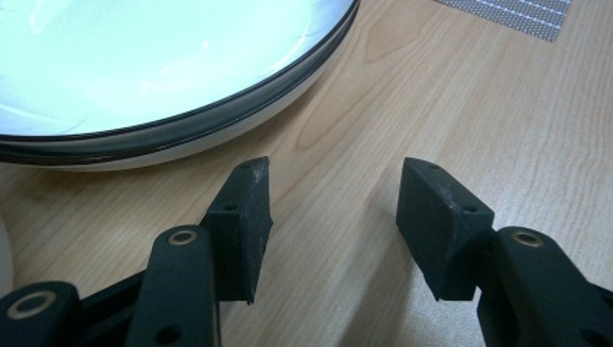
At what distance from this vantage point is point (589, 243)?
0.341ft

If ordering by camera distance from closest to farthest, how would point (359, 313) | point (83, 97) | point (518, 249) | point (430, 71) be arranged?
point (518, 249), point (359, 313), point (83, 97), point (430, 71)

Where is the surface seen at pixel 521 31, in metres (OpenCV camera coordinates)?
(0.109, -0.073, 0.158)

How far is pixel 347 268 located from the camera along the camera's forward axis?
0.330ft

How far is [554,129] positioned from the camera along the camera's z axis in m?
0.128

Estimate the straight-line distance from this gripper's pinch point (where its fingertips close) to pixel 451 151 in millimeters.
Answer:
51

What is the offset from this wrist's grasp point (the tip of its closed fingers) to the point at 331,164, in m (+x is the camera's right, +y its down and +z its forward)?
(0.000, -0.011, 0.006)

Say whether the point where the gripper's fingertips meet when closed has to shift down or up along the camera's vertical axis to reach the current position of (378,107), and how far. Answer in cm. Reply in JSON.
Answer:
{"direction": "up", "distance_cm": 3.6}

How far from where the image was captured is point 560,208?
0.362ft

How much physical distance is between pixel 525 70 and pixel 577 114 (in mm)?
30

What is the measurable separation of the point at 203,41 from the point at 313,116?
0.062m

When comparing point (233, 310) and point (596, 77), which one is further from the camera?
point (596, 77)

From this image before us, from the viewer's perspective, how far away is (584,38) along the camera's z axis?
155 millimetres

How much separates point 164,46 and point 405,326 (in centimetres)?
14.4

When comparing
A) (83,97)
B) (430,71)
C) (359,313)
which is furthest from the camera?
(430,71)

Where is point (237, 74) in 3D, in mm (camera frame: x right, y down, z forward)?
(-28, -40, 127)

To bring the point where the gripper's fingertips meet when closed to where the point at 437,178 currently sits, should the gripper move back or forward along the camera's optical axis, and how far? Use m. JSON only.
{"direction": "back", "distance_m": 0.033}

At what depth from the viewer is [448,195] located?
0.238ft

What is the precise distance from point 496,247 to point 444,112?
81 mm

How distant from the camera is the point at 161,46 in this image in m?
0.138

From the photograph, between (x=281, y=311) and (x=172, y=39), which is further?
(x=172, y=39)

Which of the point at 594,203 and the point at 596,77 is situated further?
the point at 596,77

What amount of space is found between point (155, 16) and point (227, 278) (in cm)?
13.5

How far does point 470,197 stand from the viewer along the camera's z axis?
0.072 m

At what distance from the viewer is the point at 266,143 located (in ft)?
0.408

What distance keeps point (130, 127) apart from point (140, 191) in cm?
4.3

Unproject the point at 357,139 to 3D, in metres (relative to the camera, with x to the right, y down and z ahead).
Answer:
(0.020, -0.014, 0.125)
